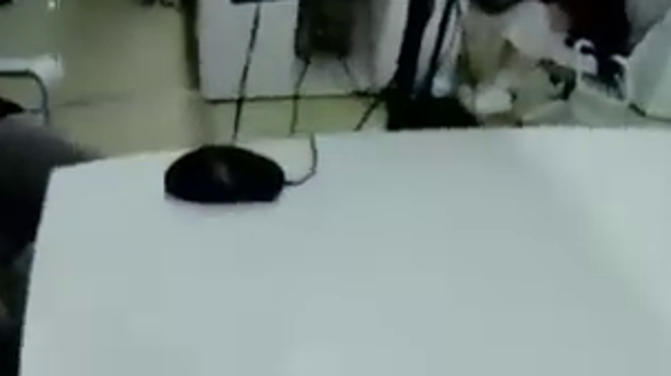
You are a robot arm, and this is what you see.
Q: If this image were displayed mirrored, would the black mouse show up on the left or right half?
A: Right
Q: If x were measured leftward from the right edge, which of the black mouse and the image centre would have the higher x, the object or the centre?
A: The object
